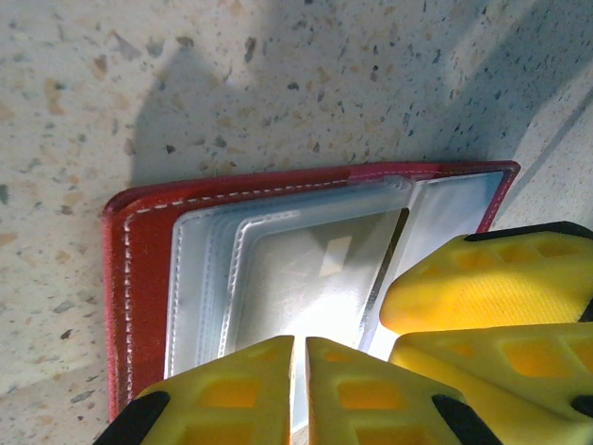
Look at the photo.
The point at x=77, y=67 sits 2.0 in from the camera.
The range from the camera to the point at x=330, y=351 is 3.1 in.
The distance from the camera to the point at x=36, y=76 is 1.9 in.
